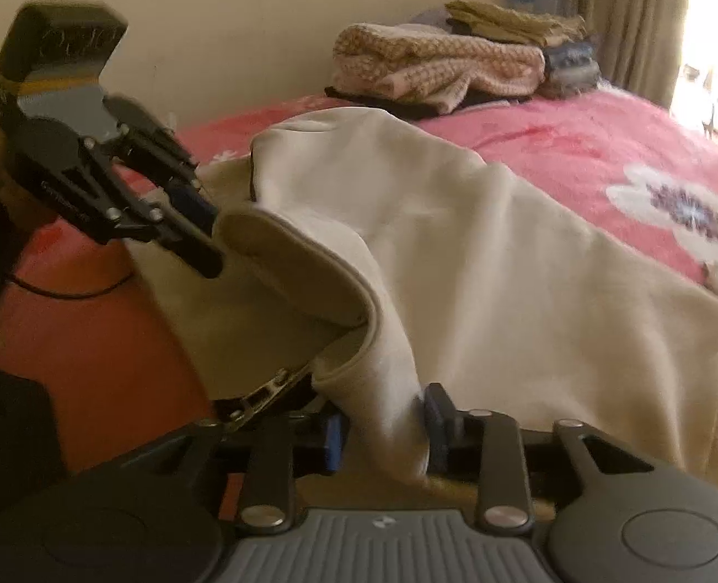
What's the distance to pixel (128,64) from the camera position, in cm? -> 93.2 cm
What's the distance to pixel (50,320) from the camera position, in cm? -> 29.5 cm
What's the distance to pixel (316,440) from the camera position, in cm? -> 9.1 cm
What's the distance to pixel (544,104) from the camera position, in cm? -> 63.0 cm
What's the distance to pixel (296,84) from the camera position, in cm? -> 128.4 cm
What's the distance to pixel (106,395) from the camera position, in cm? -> 23.7 cm
